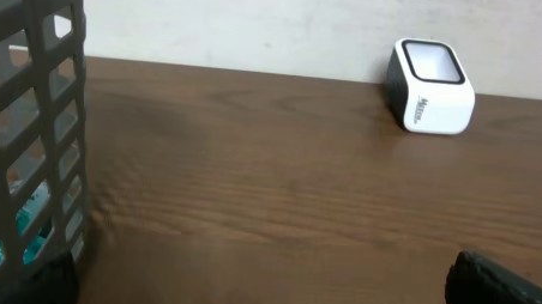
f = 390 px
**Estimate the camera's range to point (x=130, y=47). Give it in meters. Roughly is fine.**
It's roughly 0.58 meters from the lens.

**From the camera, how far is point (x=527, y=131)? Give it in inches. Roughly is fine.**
21 inches or so.

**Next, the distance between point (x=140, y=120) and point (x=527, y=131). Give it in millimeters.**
About 515 millimeters, straight-line.

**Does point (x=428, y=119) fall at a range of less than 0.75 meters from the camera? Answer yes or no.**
yes

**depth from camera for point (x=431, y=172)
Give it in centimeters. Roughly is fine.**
Point (x=431, y=172) sits about 43 centimeters away.

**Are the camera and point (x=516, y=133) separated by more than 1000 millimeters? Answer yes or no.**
no

